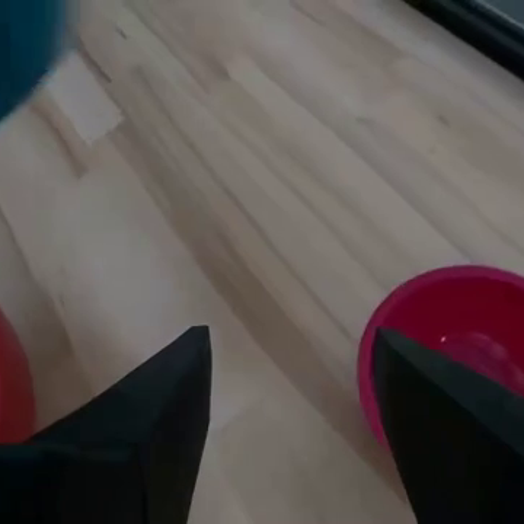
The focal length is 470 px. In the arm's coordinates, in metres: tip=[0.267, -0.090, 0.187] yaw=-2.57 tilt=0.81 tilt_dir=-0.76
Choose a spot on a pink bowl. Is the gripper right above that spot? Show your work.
Pink bowl: at (486, 354)
Spot straight below the gripper: (339, 425)
Offset right in the picture ≈ 0.083 m
Offset up in the picture ≈ 0.033 m
Picture right, in the arm's axes = (cos(yaw), sin(yaw)) = (cos(-2.57), sin(-2.57)) = (-0.841, -0.541)
Picture up, in the arm's axes = (-sin(yaw), cos(yaw)) = (0.541, -0.841)
Move = offset right · picture right + offset up · picture up = 0.083 · (-0.841, -0.541) + 0.033 · (0.541, -0.841) = (-0.052, -0.073) m
New position = tip + move = (0.267, -0.090) + (-0.052, -0.073) = (0.215, -0.163) m
Distance to move = √((-0.052)² + (-0.073)²) = 0.090 m
Lined up (within 0.02 m)? 0.090 ≥ 0.02, so no
